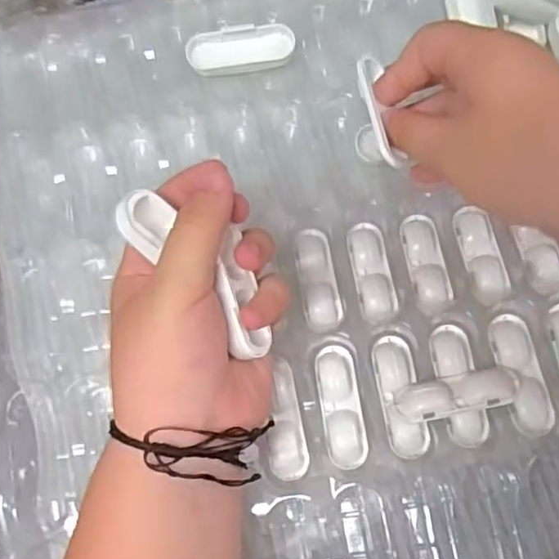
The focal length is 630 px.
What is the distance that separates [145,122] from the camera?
39.4 centimetres

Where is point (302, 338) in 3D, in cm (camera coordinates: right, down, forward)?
(1.3, 3.2, 34.0)

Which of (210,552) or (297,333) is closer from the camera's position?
(210,552)

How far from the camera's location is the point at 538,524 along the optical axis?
301 mm

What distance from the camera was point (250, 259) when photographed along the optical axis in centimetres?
27.9

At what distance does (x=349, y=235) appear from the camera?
1.192 feet

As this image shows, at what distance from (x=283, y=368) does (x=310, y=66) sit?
0.650ft

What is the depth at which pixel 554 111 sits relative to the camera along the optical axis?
0.251 meters

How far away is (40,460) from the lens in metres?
0.343

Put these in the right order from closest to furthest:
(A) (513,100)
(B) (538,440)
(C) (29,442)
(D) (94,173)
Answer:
(A) (513,100), (B) (538,440), (C) (29,442), (D) (94,173)

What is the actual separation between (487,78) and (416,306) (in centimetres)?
12.5

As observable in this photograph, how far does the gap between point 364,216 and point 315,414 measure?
0.118 metres

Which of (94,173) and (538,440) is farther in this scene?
(94,173)

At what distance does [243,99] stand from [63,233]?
0.136 meters

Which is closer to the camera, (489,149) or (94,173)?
(489,149)

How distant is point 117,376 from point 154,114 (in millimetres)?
191

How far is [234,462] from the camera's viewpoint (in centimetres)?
27.1

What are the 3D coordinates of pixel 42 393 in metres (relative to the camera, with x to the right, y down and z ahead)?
(-0.129, 0.062, 0.348)

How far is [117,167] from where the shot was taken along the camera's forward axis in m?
0.384

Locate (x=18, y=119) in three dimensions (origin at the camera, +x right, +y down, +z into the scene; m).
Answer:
(-0.159, -0.097, 0.394)

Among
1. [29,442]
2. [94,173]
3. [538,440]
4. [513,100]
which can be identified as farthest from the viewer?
[94,173]

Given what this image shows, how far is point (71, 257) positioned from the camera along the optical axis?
0.368 metres

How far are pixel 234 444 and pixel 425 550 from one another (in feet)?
0.389
